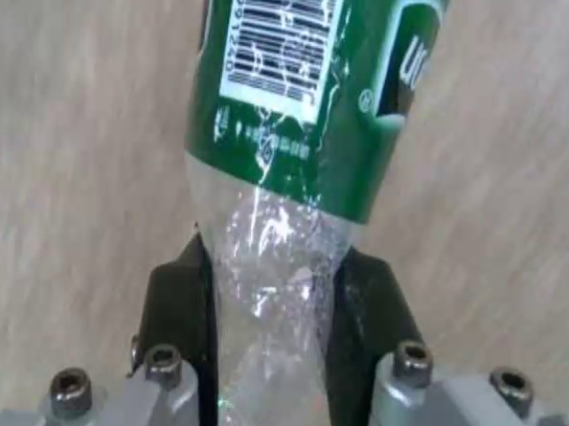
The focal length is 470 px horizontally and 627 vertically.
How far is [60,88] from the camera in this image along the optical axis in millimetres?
263

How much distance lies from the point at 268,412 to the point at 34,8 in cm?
25.5

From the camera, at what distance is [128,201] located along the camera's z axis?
0.250 meters

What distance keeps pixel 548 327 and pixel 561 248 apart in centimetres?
3.2

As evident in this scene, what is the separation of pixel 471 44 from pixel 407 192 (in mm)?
74

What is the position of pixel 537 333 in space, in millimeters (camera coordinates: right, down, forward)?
(123, 45, 245)

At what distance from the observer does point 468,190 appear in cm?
26.0

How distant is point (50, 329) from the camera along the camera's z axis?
0.763ft

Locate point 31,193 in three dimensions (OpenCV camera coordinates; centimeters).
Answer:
(-14.3, -0.9, 24.8)

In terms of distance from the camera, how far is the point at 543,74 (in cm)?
27.6

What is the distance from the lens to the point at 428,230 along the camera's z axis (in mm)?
254

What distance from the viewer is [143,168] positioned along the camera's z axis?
0.835 ft

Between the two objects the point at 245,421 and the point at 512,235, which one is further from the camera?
the point at 512,235

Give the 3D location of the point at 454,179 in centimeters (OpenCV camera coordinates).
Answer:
(8.7, -1.2, 26.1)

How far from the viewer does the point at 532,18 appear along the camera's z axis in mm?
283

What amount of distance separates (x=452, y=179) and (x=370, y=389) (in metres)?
0.184

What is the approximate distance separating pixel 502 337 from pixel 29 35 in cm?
29.1

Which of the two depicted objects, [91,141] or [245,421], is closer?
[245,421]

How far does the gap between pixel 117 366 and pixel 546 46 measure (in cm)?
26.3

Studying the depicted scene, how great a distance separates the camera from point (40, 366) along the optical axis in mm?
228

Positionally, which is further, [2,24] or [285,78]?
[2,24]
